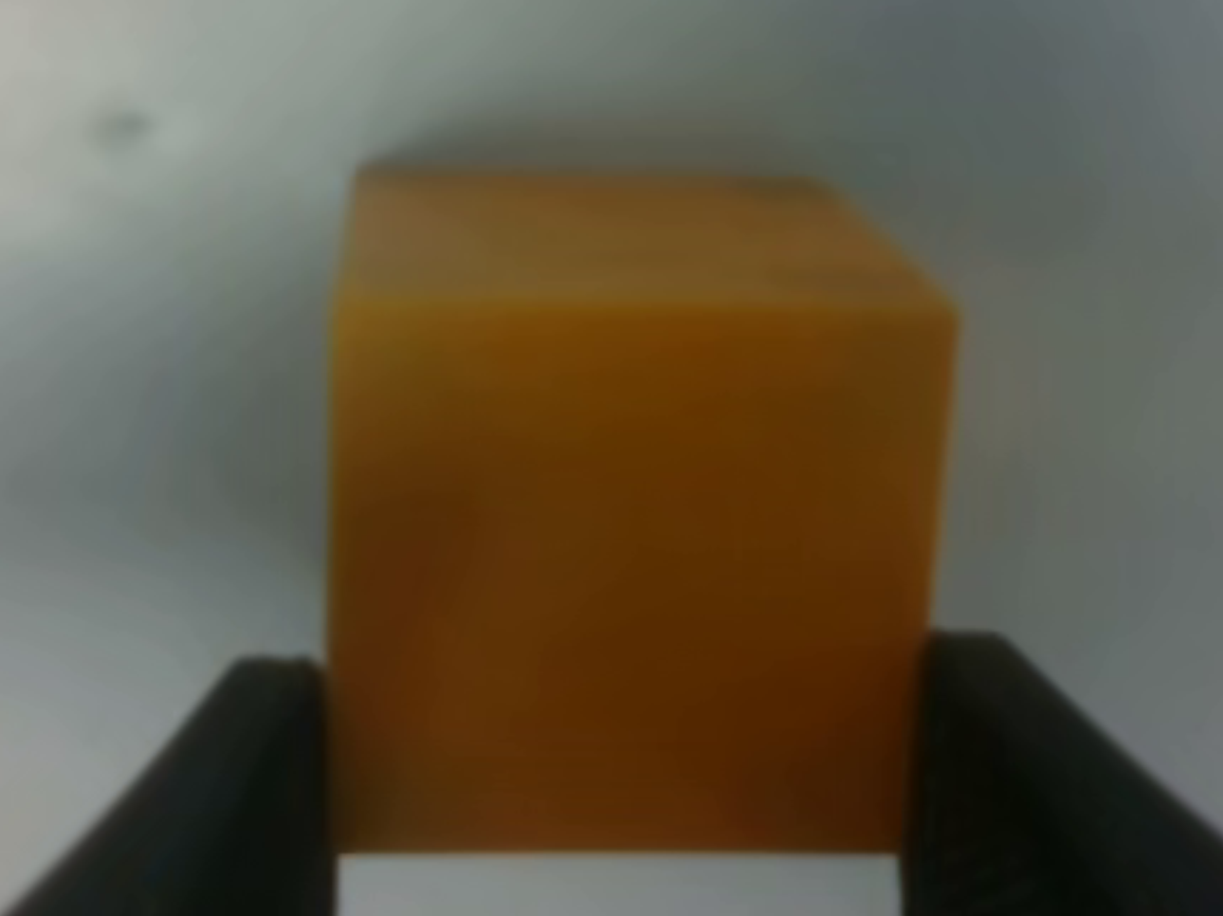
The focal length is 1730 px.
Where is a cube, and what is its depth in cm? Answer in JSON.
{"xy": [635, 539], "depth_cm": 11.2}
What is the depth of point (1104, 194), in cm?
14.8
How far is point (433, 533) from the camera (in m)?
0.111
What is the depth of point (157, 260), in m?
0.143
